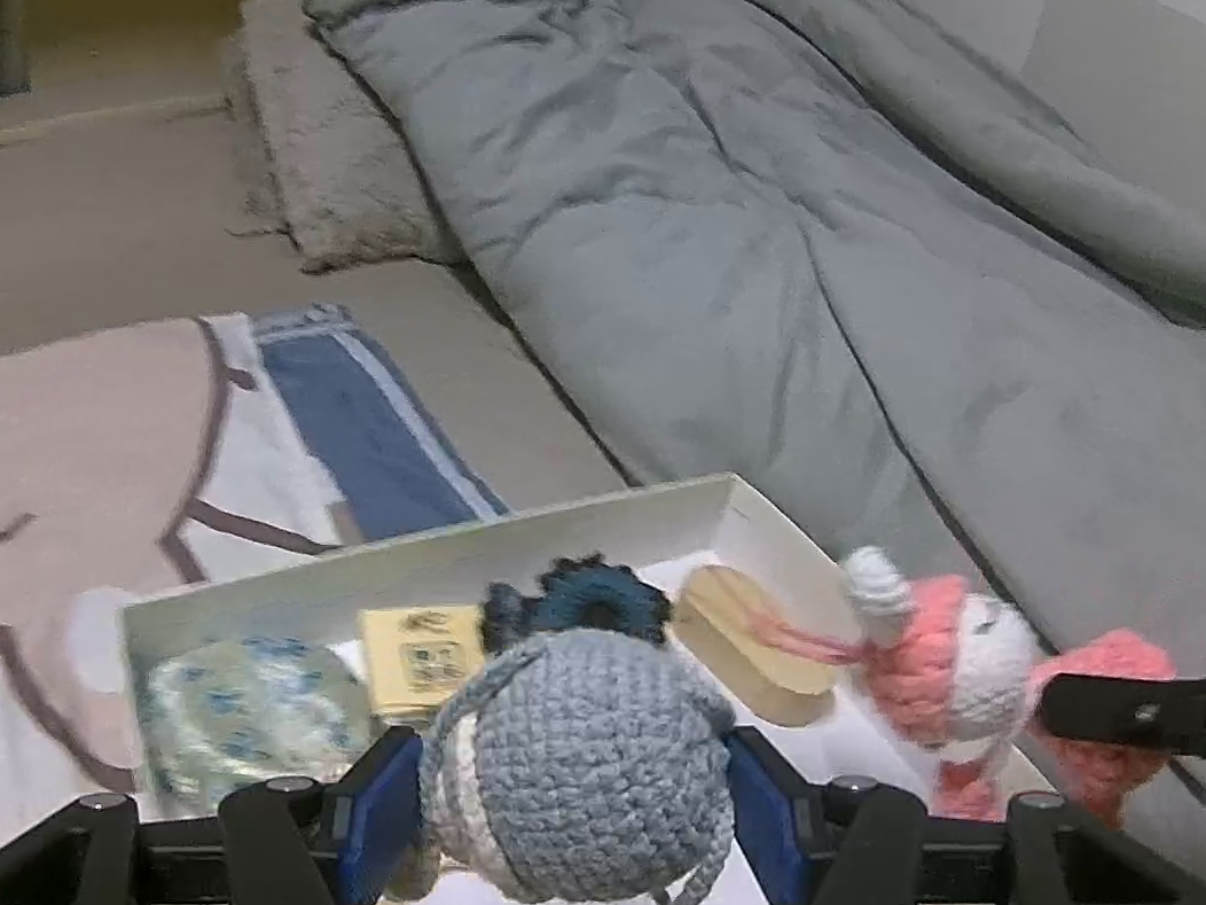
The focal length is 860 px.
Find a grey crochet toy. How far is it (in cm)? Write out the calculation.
Pixel: (578, 763)
Opposite edges: (451, 700), (723, 864)
Size in pixels = √((723 − 451)² + (864 − 700)²) = 318 px
Actual size ≈ 5.2 cm
Depth = focal length × actual size ÷ size in pixels = 860 × 5.2 ÷ 318 = 14.1 cm
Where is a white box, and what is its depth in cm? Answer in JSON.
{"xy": [712, 520], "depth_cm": 46.2}
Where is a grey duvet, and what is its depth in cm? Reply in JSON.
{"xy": [801, 250], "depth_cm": 51.5}
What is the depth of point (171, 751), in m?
0.28
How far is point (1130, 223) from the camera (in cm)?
52.1
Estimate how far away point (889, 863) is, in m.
0.08
